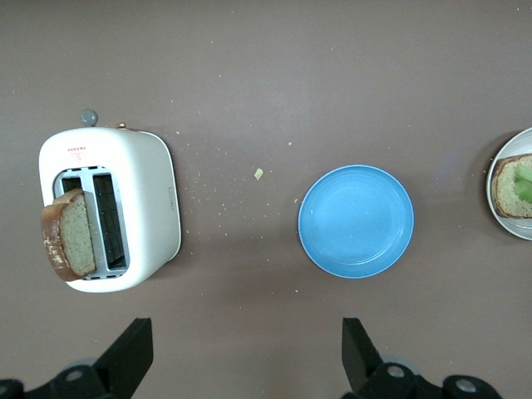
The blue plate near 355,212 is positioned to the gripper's right.
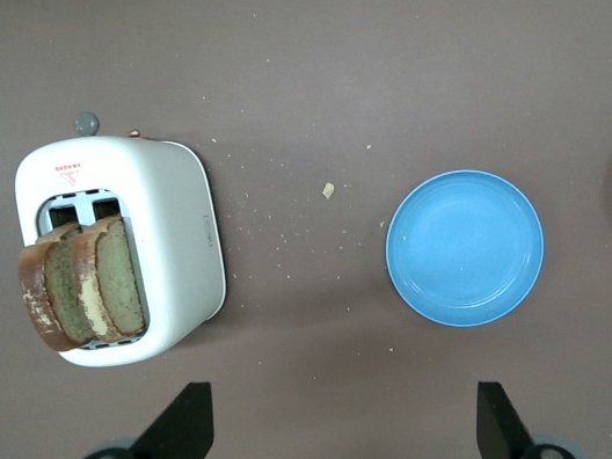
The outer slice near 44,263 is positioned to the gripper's left.
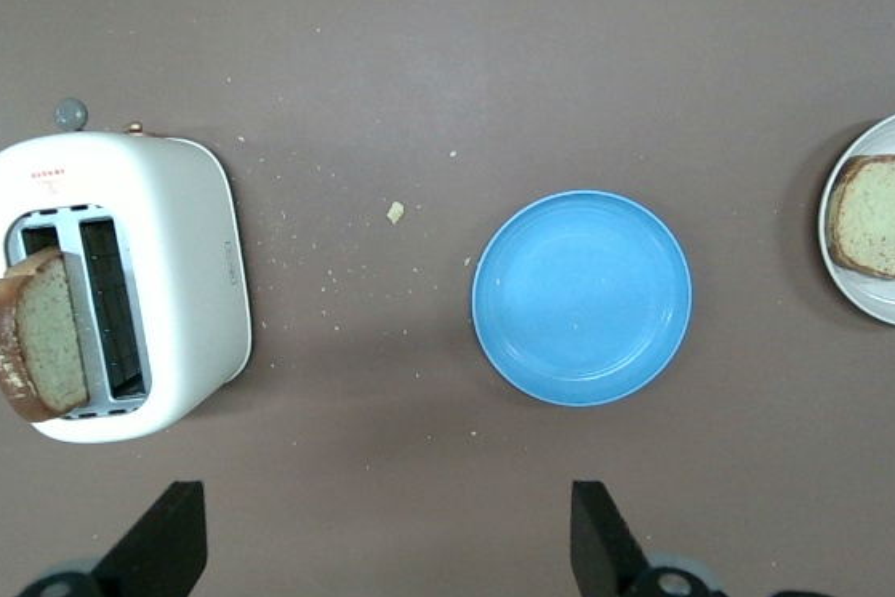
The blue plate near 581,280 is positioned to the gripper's right.
